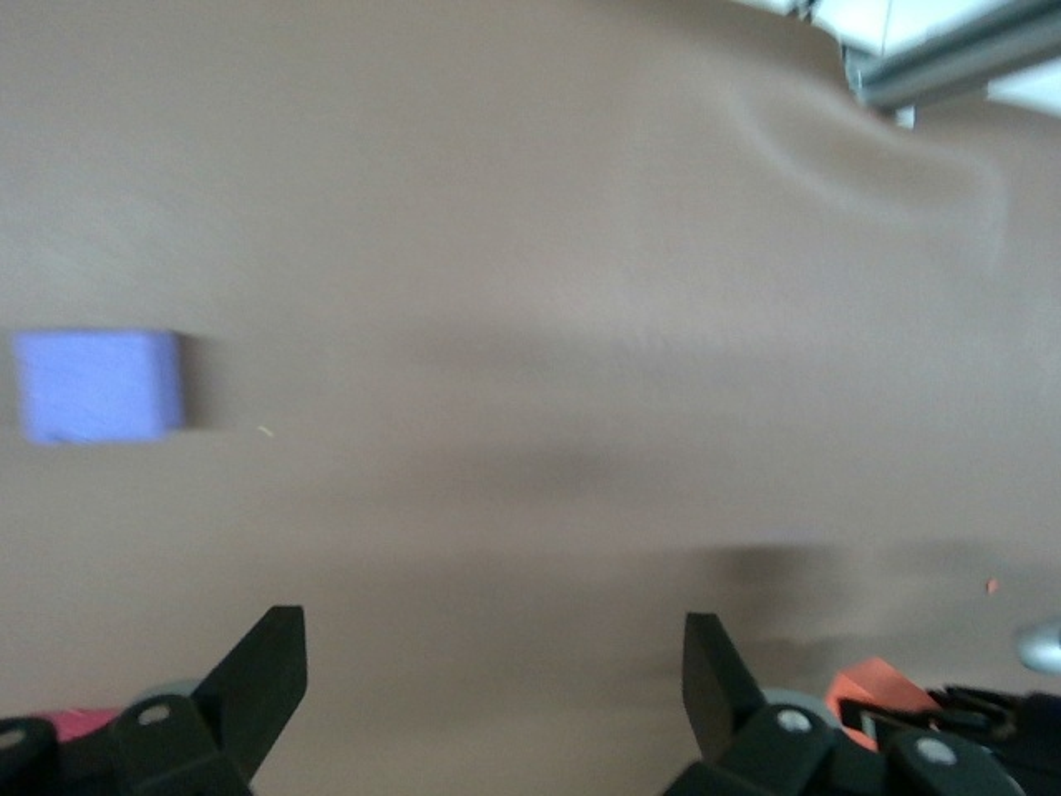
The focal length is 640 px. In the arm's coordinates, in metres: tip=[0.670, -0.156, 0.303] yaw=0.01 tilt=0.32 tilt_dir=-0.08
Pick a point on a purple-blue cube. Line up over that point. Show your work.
Purple-blue cube: pixel (96, 385)
Going straight down, the gripper lands at: (385, 447)
Gap right in the picture ≈ -0.155 m
Gap up in the picture ≈ 0.056 m
Picture right, in the arm's axes = (cos(yaw), sin(yaw)) = (cos(0.01), sin(0.01)) = (1.000, 0.010)
Picture up, in the arm's axes = (-sin(yaw), cos(yaw)) = (-0.010, 1.000)
Move = gap right · picture right + gap up · picture up = -0.155 · (1.000, 0.010) + 0.056 · (-0.010, 1.000) = (-0.156, 0.054) m
Target = tip + move = (0.670, -0.156) + (-0.156, 0.054) = (0.514, -0.102) m
Distance to move = √((-0.156)² + 0.054²) = 0.165 m
Already lined up (within 0.02 m)? 0.165 ≥ 0.02, so no
